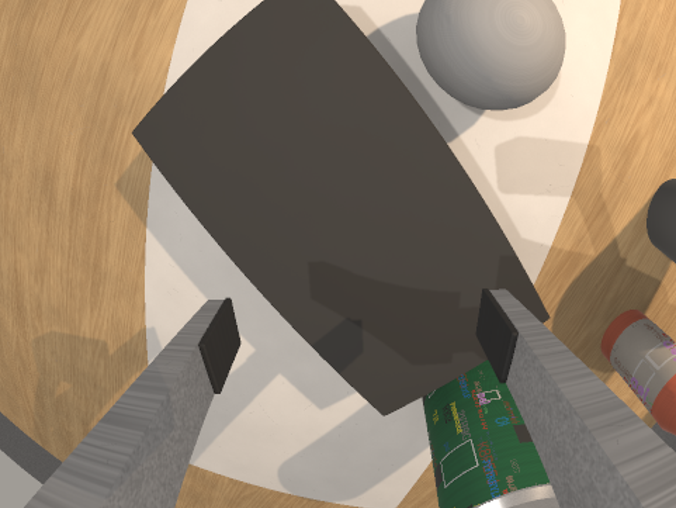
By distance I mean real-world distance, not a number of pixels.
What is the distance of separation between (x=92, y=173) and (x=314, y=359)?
7.77 inches

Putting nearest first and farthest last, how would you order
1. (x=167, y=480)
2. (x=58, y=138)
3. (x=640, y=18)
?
(x=167, y=480) → (x=640, y=18) → (x=58, y=138)

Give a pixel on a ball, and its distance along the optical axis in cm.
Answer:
[491, 37], 10.1 cm

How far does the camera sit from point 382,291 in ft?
0.51

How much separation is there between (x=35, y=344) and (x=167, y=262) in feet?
0.74

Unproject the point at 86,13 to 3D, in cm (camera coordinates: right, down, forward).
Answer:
(-17.1, -15.7, 15.8)

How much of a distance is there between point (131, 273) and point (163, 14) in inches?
6.71

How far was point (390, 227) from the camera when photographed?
14.5cm

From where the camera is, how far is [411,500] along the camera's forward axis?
0.29 metres

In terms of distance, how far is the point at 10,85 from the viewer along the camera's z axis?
17.7cm

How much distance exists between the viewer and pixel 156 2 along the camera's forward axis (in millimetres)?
157

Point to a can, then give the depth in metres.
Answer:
[486, 466], 0.126 metres

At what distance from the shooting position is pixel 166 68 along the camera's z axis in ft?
0.56

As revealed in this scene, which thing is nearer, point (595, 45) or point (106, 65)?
point (595, 45)

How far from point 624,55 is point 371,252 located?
0.652 feet

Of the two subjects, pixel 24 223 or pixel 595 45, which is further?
pixel 24 223

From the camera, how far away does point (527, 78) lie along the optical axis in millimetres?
109

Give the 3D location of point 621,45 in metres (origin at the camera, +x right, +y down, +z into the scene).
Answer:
(0.171, -0.125, 0.141)

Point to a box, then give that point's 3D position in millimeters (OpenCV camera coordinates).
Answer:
(336, 196), at (-1, -23, 142)

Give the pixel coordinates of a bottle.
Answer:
[668, 382]

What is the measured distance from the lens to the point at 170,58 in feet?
0.56
